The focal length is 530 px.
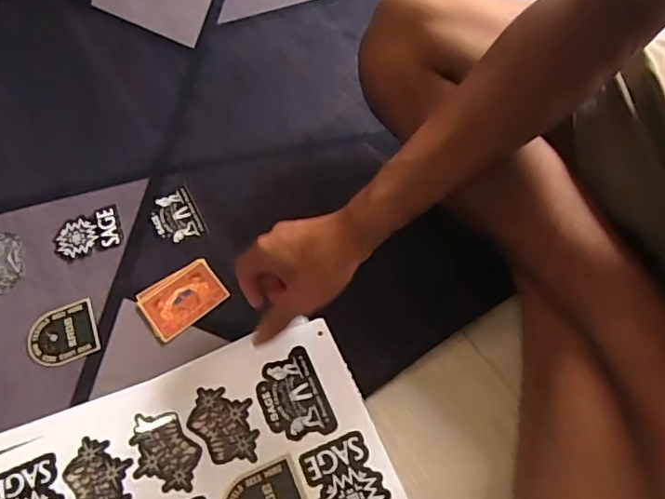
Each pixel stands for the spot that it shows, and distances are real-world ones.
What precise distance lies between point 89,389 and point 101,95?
36.3 centimetres

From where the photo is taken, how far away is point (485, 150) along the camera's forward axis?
1.326ft

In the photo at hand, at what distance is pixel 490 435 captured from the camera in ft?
1.652

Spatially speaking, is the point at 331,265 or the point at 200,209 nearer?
the point at 331,265

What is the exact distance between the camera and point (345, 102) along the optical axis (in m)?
0.651

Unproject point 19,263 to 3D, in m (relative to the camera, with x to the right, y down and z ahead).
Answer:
(-0.340, 0.016, 0.565)

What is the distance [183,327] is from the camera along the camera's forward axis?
53.3 cm

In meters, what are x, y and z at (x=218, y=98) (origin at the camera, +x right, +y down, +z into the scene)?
(-0.144, -0.190, 0.664)

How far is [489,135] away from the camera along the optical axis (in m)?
0.396

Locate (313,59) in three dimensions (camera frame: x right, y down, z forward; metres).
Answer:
(-0.024, -0.245, 0.683)

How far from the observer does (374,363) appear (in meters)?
0.572

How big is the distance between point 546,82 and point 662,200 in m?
0.154

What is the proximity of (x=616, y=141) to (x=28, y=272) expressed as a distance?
0.587 meters

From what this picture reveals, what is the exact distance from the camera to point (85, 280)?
0.556 meters

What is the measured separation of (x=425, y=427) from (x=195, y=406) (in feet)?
0.701

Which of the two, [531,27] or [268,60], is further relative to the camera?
[268,60]

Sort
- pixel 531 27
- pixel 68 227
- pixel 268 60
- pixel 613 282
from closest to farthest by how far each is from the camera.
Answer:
pixel 531 27 < pixel 613 282 < pixel 68 227 < pixel 268 60

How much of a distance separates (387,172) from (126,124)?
0.380m

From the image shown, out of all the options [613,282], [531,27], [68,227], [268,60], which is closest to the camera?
[531,27]

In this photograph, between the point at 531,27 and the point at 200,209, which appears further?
the point at 200,209

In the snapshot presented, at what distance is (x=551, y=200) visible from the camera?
1.505 feet

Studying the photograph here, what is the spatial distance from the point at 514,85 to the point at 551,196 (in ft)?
0.386

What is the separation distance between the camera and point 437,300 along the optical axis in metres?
0.574
